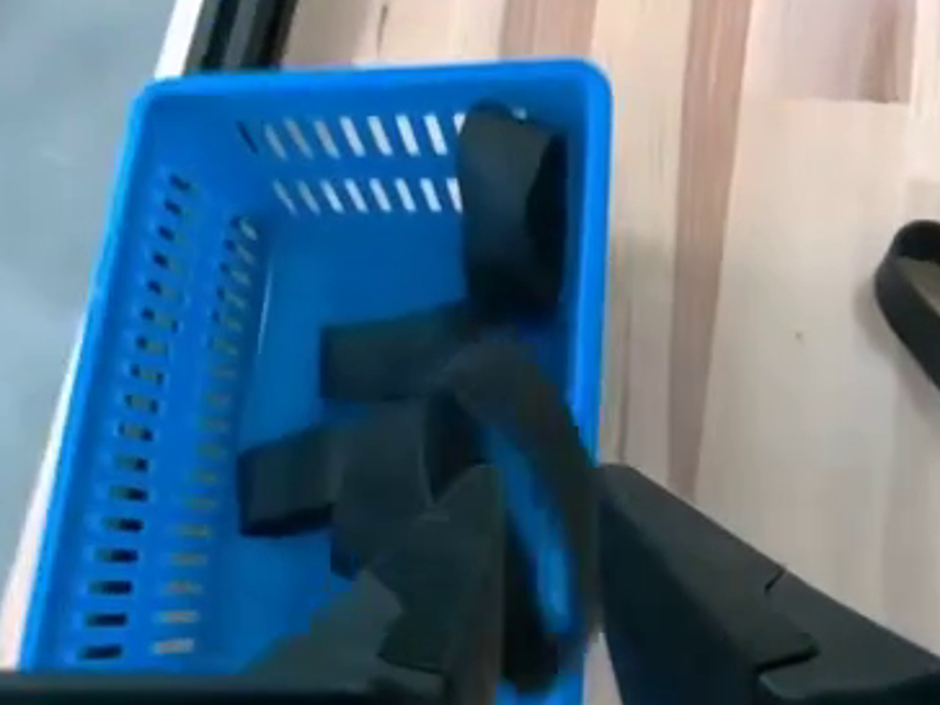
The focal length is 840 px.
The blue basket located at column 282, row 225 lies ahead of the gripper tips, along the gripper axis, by 0.139 m.
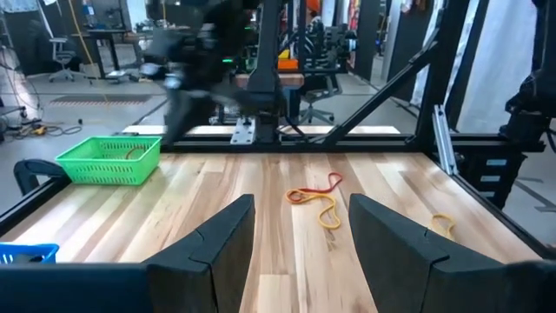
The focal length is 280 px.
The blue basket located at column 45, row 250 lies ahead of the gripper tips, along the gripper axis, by 0.143 m.
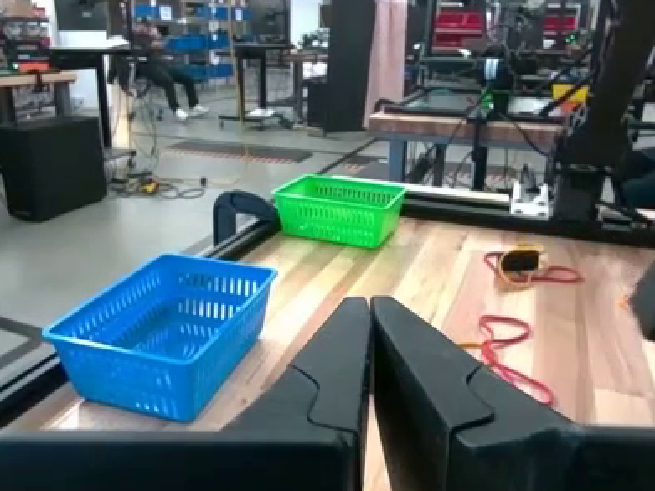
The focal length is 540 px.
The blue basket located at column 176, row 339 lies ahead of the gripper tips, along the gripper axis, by 0.300 m.
